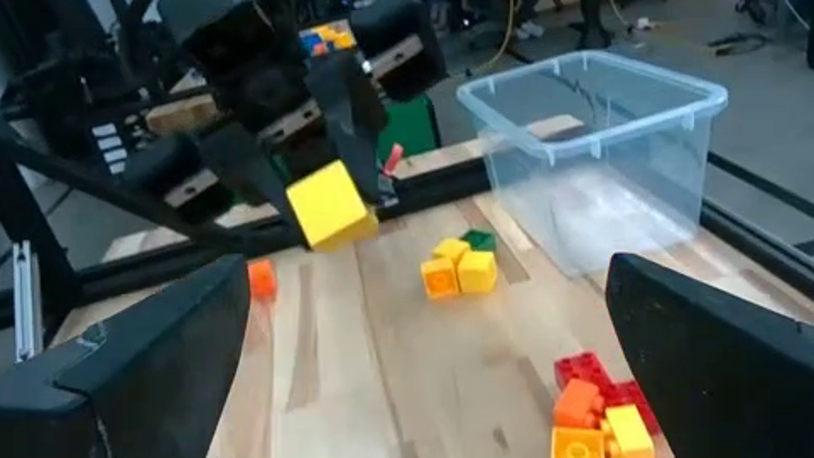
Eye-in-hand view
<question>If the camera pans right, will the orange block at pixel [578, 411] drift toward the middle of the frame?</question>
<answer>yes</answer>
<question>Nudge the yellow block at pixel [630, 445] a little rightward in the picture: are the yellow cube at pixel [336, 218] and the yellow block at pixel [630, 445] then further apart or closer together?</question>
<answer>further apart</answer>
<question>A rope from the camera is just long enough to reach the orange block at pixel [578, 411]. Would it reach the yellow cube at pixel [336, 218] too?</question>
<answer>yes</answer>
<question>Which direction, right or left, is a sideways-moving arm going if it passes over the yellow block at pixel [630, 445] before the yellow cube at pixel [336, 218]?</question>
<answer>left</answer>
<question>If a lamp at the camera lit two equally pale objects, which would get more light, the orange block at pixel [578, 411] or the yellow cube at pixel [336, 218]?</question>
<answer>the yellow cube</answer>
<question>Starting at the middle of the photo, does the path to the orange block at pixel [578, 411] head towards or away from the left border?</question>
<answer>away from</answer>
